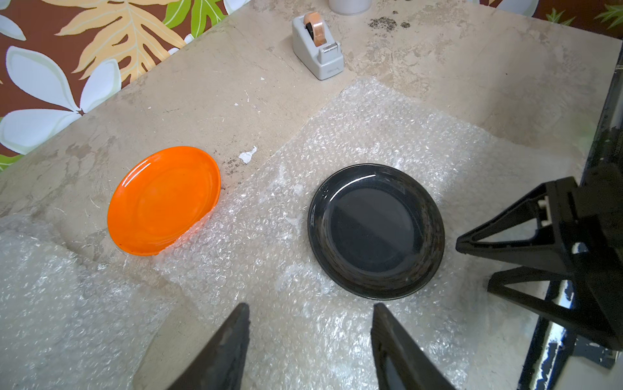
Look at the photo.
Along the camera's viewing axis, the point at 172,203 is 29.8 cm out.
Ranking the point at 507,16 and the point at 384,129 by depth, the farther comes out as the point at 507,16.
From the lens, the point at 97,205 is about 31.4 cm away.
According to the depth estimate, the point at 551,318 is 17.1 cm from the camera.
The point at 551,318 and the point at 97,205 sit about 52.4 cm from each other.
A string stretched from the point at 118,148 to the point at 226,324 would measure 41.9 cm.
